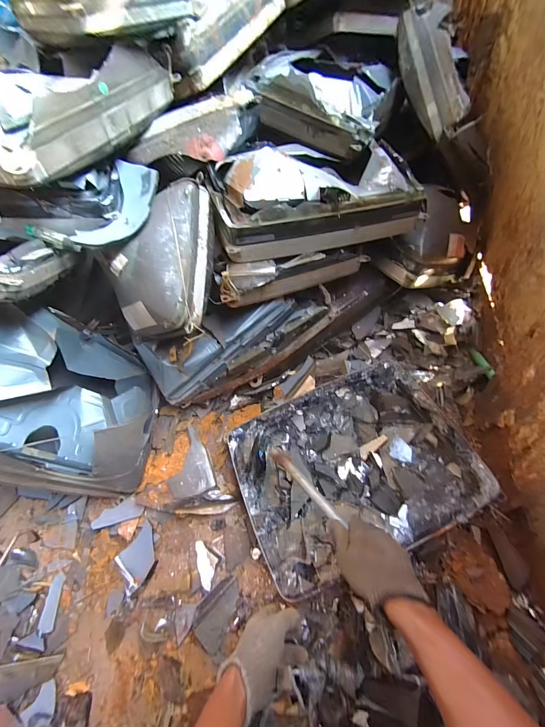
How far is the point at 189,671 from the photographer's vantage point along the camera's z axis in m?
0.534

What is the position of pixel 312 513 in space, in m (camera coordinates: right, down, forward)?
(0.077, 0.286, 0.590)

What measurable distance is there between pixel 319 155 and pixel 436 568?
90.0 centimetres

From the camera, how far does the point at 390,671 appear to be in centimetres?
48.2

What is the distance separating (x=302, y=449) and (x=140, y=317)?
1.515 ft

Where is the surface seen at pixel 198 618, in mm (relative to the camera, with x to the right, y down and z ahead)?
(-133, 457, 552)

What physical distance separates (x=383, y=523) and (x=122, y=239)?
69.4 centimetres

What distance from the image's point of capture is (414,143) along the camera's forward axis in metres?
0.916

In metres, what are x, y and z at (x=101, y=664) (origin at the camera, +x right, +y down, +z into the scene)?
(-0.309, 0.543, 0.556)

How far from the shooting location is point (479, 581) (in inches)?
20.54

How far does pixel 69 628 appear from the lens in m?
0.584

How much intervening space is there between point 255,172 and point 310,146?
27.7 cm

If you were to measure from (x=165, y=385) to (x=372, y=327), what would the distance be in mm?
575

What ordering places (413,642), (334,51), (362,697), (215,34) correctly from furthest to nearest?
(334,51) > (215,34) > (362,697) > (413,642)

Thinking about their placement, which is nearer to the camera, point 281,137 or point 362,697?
point 362,697

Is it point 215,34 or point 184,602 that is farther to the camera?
point 215,34

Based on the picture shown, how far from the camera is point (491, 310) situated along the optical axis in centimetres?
77.5

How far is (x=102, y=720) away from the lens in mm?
516

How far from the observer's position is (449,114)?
0.667 meters

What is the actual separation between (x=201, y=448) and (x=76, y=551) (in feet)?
1.053

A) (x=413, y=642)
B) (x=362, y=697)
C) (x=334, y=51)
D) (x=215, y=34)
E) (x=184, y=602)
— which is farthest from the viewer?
(x=334, y=51)

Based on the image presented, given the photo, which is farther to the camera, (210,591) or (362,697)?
(210,591)

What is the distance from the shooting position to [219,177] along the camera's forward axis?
25.94 inches
